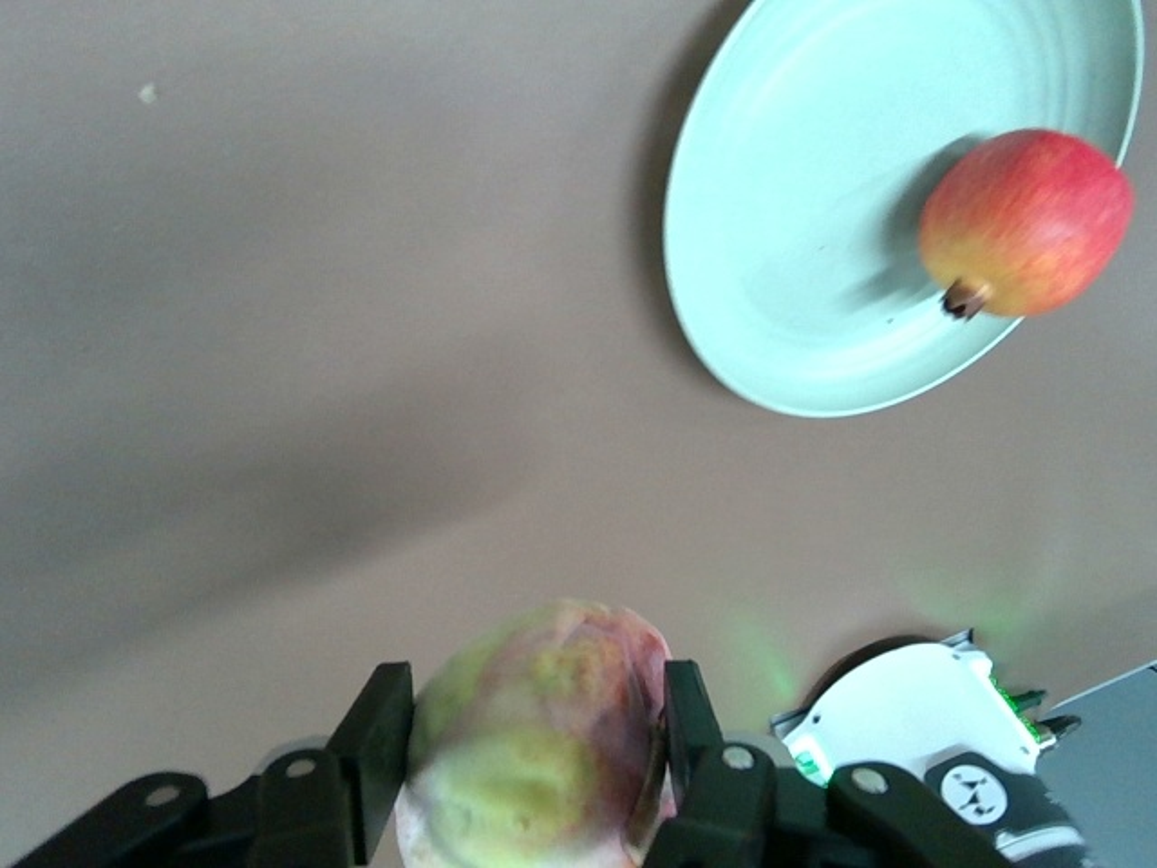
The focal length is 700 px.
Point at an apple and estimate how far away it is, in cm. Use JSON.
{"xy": [1024, 221], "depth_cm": 27.8}
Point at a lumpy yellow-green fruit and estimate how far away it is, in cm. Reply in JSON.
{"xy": [537, 744], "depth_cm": 13.2}
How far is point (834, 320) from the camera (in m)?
0.357
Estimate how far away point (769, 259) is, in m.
0.327
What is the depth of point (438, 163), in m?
0.272
